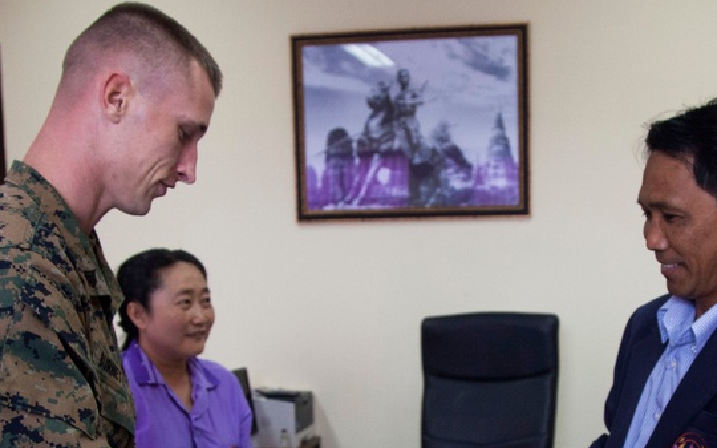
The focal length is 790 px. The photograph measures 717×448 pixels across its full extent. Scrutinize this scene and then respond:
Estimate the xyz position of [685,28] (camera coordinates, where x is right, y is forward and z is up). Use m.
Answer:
(1.39, 3.39, 0.83)

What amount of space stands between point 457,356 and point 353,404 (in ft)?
2.24

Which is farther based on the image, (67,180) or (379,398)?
(379,398)

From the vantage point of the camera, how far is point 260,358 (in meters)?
3.78

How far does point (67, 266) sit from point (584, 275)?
2754 millimetres

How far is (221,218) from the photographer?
3.82m

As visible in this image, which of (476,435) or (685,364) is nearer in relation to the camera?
(685,364)

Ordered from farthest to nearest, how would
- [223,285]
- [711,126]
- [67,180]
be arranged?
[223,285] > [711,126] > [67,180]

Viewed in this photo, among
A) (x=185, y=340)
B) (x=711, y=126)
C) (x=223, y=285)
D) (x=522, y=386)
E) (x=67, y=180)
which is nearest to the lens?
(x=67, y=180)

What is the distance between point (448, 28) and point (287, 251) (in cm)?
126

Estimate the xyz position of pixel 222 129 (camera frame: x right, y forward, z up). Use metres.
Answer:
(-0.65, 3.79, 0.45)

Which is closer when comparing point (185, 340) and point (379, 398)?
point (185, 340)

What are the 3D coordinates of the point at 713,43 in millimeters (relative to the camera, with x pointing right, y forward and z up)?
(1504, 3371, 764)

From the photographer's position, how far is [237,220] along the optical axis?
380 cm

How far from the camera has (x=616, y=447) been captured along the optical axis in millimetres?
1680

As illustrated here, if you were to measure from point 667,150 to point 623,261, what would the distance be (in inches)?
75.3

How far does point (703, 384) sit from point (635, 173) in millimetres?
2093

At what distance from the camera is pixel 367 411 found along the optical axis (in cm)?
371

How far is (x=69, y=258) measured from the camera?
1158mm

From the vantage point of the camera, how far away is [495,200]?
3552mm

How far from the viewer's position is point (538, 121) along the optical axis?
3.51 m

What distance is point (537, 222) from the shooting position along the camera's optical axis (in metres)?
3.53

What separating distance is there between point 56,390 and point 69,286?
0.16 meters
